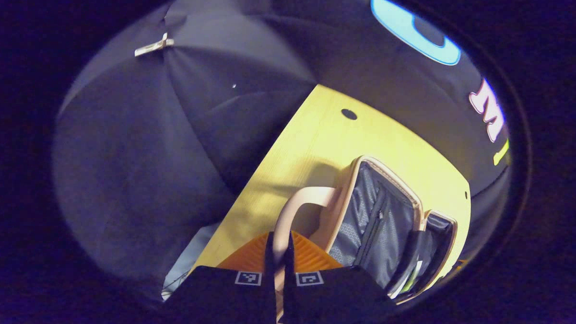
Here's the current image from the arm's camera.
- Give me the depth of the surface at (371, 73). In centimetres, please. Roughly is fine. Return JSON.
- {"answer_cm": 33}
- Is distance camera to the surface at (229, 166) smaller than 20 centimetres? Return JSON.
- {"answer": false}
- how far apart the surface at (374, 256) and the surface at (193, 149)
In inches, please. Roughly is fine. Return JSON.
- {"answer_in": 18}
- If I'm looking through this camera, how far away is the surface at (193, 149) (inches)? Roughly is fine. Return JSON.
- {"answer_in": 13}
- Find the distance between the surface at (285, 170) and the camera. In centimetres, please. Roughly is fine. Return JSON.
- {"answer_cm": 31}
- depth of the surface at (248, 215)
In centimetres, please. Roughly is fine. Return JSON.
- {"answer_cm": 24}
